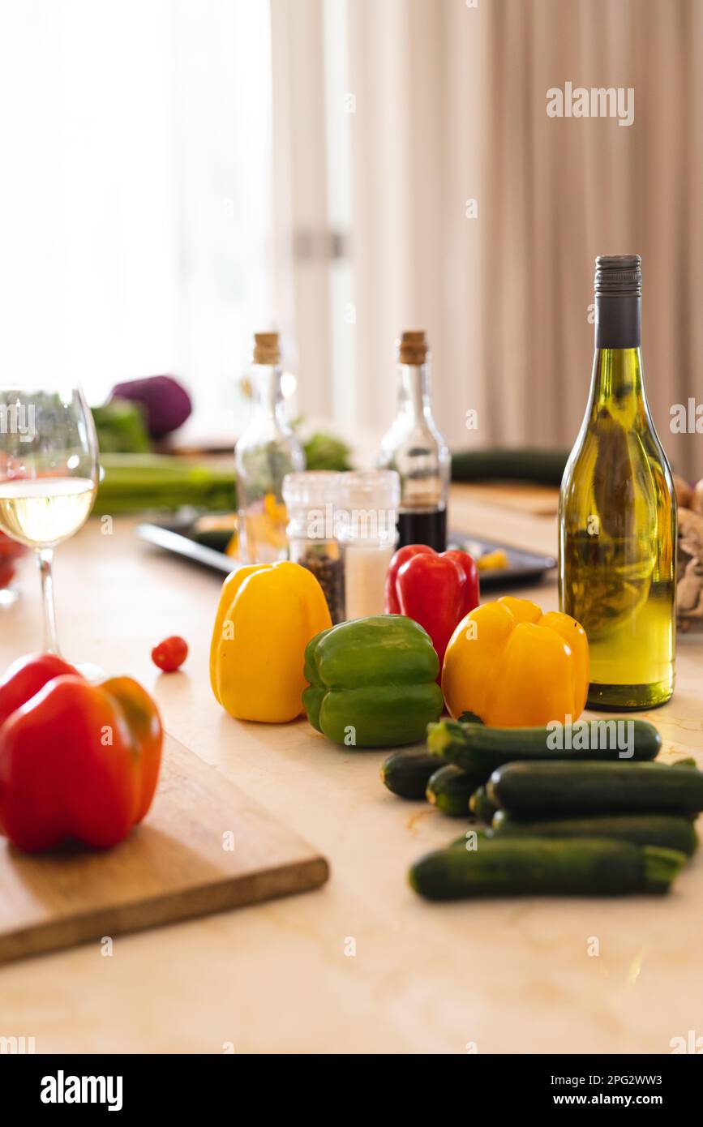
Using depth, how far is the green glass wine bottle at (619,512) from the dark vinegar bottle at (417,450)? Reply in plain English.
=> The real-world distance between the green glass wine bottle at (619,512) and the dark vinegar bottle at (417,450) is approximately 0.4 m.
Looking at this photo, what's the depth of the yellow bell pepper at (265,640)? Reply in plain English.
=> In camera coordinates, the yellow bell pepper at (265,640) has a depth of 1.3 m.
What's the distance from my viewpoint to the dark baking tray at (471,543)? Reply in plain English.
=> Seen from the camera, the dark baking tray at (471,543) lies at a depth of 1.8 m.
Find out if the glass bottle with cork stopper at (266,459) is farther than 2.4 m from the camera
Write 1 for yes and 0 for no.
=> 0
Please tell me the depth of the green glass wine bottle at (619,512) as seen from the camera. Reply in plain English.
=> The distance from the camera to the green glass wine bottle at (619,512) comes out to 1.3 m.
